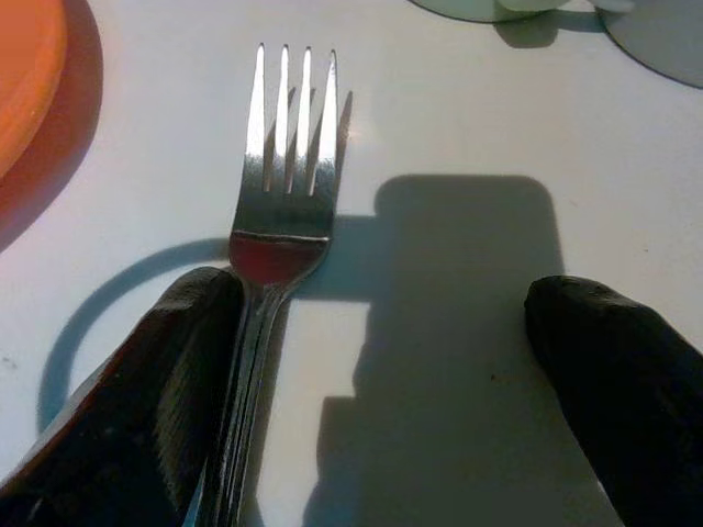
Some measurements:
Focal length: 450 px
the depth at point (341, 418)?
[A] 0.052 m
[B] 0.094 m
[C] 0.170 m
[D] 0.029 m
[B]
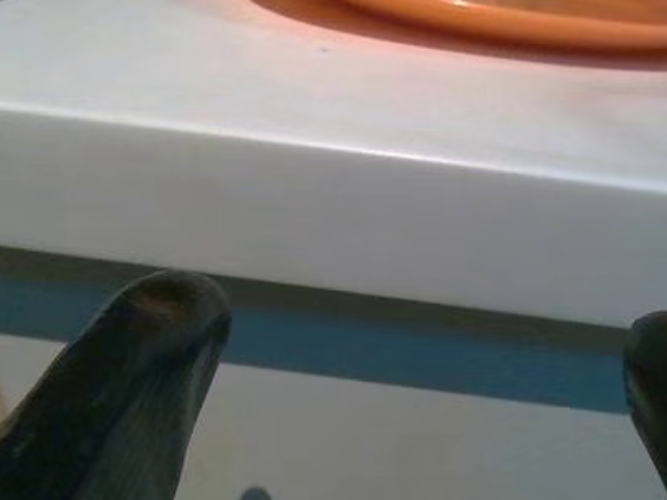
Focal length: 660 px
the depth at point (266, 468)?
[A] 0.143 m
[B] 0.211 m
[B]
